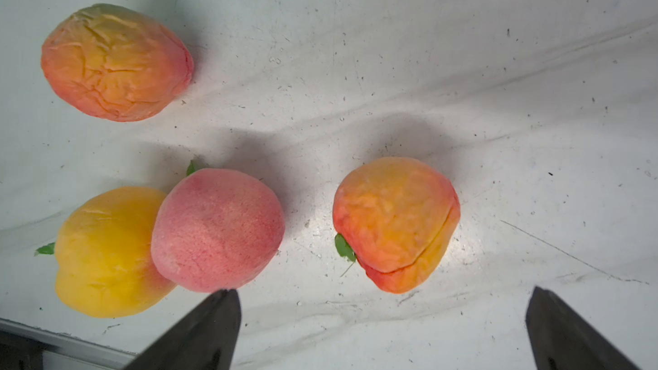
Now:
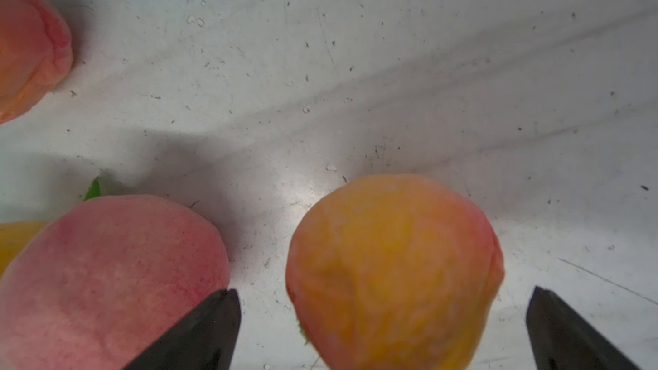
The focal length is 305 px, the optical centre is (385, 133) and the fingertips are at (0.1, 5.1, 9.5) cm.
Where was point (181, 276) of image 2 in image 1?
[263, 216]
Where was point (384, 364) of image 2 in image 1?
[390, 248]
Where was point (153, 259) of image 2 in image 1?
[249, 203]
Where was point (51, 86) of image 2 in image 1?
[176, 96]
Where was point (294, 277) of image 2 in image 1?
[341, 205]
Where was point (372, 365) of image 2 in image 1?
[384, 250]
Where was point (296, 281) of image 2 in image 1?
[343, 207]
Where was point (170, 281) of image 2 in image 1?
[258, 217]
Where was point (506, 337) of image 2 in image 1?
[468, 276]
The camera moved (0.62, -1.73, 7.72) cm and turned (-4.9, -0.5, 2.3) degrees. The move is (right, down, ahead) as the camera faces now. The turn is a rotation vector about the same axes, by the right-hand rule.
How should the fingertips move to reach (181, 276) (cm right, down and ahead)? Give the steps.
Same point in image 1: (263, 216)
Lens distortion: small
Corrected for the turn = (263, 216) rotated by (4.9, 0.5, -2.3) degrees = (271, 193)
Parallax in x = 271 - 181 = 90 px
Pixels from centre = 271 - 385 = -114 px
Depth = (focal length * move right - pixels from centre * move ahead) / parallax = (305 * 0.62 - (-114) * 7.72) / 90 = (189.1 - (-880.08)) / 90 = 1069.18 / 90 = 11.9 cm
Right of the camera ~ -8.0 cm
Down from the camera ~ 5.2 cm
From the fingertips = (right, down, depth) - fingertips = (-8.0, 5.2, 11.9) - (0.1, 5.1, 9.5) = (-8.1, 0.1, 2.4) cm
Would closing now pinch that exact spot? no
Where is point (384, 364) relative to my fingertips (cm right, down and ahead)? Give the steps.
Same point in image 1: (390, 248)
Lens distortion: small
Corrected for the turn = (390, 248) rotated by (4.9, 0.5, -2.3) degrees = (396, 219)
Parallax in y = 219 - 364 = -145 px
Pixels from centre = 219 - 133 = 86 px
Depth = (focal length * move down - pixels from centre * move ahead) / parallax = (305 * (-1.73) - 86 * 7.72) / (-145) = (-527.65 - 663.92) / (-145) = -1191.57 / (-145) = 8.2 cm
Right of the camera ~ 0.0 cm
Down from the camera ~ 5.8 cm
From the fingertips = (right, down, depth) - fingertips = (0.0, 5.8, 8.2) - (0.1, 5.1, 9.5) = (-0.1, 0.7, -1.3) cm
Would closing now pinch that exact spot? yes
